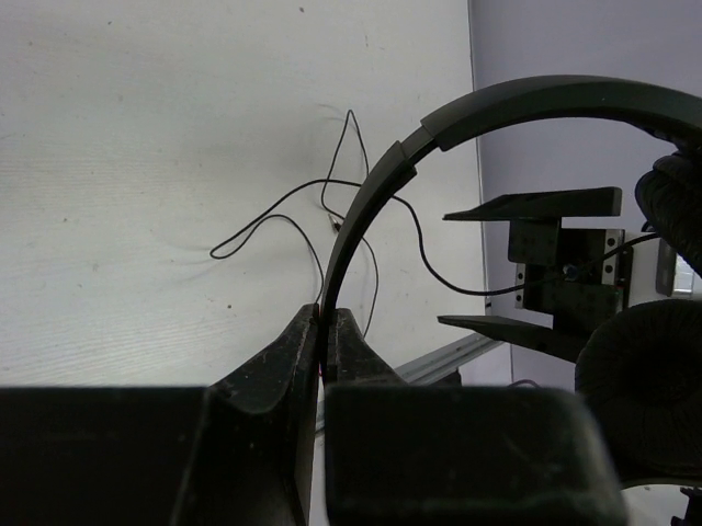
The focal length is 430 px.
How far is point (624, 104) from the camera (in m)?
0.098
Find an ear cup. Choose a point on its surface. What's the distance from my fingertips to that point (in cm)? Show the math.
Where the fingertips would meet: pixel (327, 315), depth ≈ 14.9 cm
Ear cup: pixel (640, 364), depth ≈ 16.4 cm
Ahead = object depth - fingertip depth = 16.4 - 14.9 = 1.5 cm
Right of the fingertips ≈ 12.0 cm
Down from the fingertips ≈ 2.1 cm
Distance = √(ahead² + right² + down²) = √(1.5² + 12.0² + 2.1²) = 12.3 cm
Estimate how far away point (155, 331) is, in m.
0.404
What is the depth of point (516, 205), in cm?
33.2
